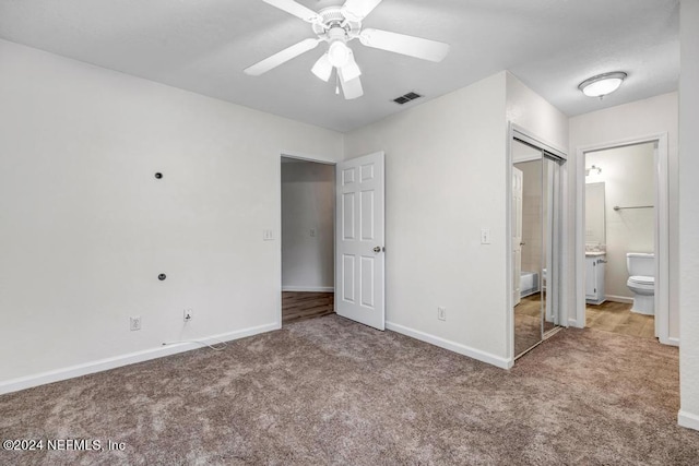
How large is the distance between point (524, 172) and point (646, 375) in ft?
5.98

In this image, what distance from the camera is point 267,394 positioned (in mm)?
2119

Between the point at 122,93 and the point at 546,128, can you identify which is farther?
the point at 546,128

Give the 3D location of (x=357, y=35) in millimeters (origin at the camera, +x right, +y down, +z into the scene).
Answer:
(44, -1051, 1643)

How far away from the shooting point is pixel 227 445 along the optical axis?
63.9 inches

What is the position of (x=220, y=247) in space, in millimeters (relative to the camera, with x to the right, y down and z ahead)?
(-1281, 141, 3057)

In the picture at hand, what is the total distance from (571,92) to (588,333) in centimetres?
248

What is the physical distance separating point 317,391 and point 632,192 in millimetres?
5222

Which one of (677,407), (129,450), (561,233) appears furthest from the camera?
(561,233)

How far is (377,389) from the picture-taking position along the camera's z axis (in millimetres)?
2180

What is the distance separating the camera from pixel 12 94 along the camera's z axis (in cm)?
214

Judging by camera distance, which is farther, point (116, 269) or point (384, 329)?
point (384, 329)

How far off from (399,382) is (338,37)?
7.46 feet

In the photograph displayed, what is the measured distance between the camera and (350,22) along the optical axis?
159 centimetres

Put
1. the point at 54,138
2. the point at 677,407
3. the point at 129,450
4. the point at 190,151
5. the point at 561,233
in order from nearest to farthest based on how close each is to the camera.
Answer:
the point at 129,450 < the point at 677,407 < the point at 54,138 < the point at 190,151 < the point at 561,233

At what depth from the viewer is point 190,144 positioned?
2885mm

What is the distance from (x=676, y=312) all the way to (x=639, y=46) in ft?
8.01

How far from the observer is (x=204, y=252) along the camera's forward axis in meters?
2.96

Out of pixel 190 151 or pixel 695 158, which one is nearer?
pixel 695 158

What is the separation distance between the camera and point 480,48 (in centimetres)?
215

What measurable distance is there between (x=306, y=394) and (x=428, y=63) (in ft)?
8.40

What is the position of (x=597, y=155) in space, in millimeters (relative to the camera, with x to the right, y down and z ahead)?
(3818, -1192, 4746)

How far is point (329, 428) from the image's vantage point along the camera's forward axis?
1756 mm
